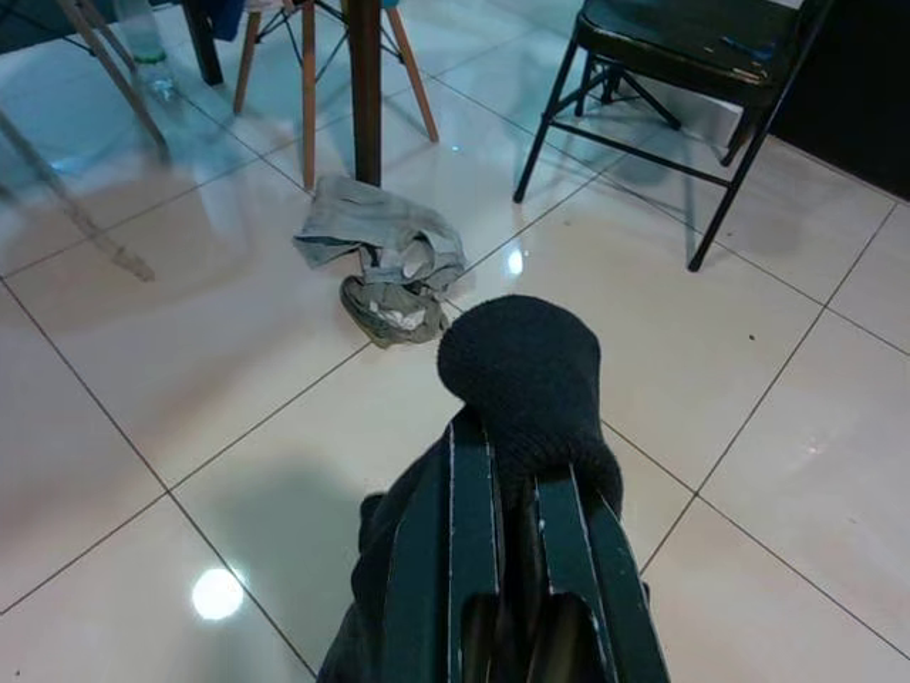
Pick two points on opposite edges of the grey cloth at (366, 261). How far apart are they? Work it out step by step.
True size ≈ 30.7 cm
Opposite edges: (297, 234), (442, 292)
Apparent size = √((442 − 297)² + (292 − 234)²) = 156 px
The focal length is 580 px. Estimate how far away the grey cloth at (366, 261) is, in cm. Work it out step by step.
Depth = focal length × true size ÷ apparent size = 580 × 30.7 ÷ 156 = 114.1 cm
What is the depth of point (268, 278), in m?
1.105
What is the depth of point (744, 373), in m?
1.088
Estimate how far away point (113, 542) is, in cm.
79.6
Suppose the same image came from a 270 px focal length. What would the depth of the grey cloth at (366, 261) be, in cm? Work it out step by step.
Depth = focal length × true size ÷ apparent size = 270 × 30.7 ÷ 156 = 53.1 cm
